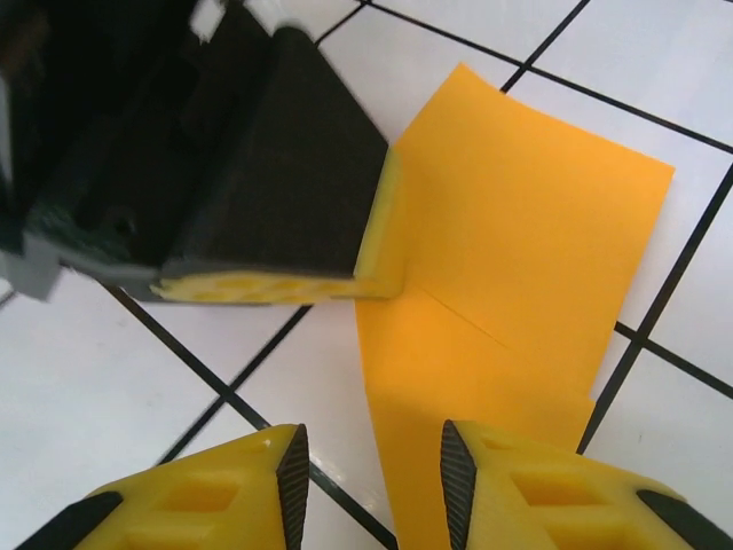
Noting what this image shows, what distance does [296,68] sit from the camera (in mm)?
92

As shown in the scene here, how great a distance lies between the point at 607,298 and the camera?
15.9cm

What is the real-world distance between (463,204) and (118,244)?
0.14m

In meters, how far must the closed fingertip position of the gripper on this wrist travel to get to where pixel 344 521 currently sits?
0.06

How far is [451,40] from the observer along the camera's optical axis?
0.23m

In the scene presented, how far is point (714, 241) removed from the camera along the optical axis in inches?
6.57

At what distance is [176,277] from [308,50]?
5.5cm

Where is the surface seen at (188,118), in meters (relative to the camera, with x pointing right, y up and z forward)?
(-0.032, 0.029, 0.081)

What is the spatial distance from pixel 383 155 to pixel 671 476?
0.13 metres

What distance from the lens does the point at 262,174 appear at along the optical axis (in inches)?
3.29

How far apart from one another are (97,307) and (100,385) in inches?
1.26

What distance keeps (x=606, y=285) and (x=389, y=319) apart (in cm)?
7.8

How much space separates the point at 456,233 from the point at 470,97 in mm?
74

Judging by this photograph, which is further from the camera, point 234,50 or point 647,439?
point 647,439

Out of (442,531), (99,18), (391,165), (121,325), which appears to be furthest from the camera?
(121,325)

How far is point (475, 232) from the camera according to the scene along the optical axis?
0.17 meters

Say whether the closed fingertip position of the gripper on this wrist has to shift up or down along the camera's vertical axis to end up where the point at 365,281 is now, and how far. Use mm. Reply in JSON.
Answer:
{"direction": "up", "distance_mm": 34}

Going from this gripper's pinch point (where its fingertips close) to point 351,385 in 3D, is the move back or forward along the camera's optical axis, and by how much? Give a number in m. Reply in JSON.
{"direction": "forward", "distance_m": 0.059}

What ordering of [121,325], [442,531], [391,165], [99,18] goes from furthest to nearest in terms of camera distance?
[121,325]
[442,531]
[391,165]
[99,18]

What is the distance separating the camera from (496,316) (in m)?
0.16

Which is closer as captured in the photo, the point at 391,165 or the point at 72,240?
the point at 72,240

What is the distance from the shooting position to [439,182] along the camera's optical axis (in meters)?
0.19

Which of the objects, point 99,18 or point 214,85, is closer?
point 99,18

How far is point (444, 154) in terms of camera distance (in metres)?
0.19

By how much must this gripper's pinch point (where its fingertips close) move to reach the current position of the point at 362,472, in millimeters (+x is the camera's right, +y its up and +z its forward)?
(-3, -25, 46)

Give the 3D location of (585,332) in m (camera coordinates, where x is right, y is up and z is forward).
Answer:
(0.075, -0.018, 0.154)

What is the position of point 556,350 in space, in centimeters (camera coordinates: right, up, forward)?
(6.4, -2.4, 15.2)
